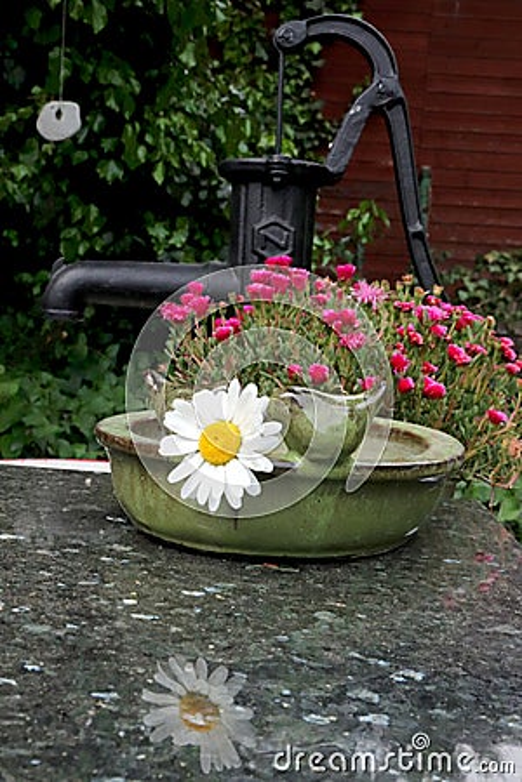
The width across the white daisy flower at (x=220, y=444) works out to 0.3ft.
By my estimate, the pump spout is 7.6ft from the camera.
Looking through the camera, the bowl rim is about 5.4ft away.
Taking its longest dimension, the pump spout measures about 0.8ft.
The Euclidean distance from the pump spout at (x=115, y=284) to the bowl rim at (x=401, y=431) measures 2.5ft.
